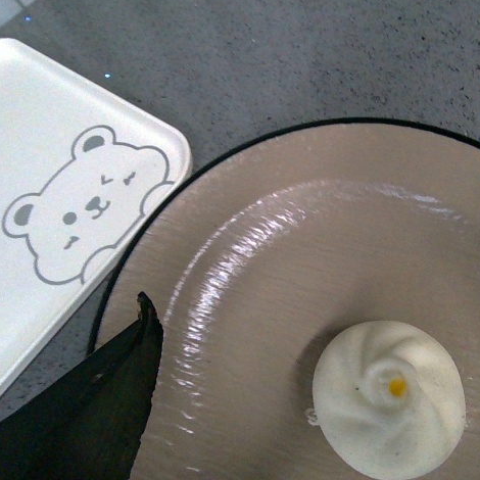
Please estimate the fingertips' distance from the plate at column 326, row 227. 10.9 cm.
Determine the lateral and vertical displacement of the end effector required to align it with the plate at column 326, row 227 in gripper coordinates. 0.8 cm to the right; 2.8 cm down.
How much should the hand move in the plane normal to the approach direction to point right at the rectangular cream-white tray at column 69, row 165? 16.7 cm to the left; 2.9 cm down.
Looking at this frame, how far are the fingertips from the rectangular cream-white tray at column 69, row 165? 26.2 cm.
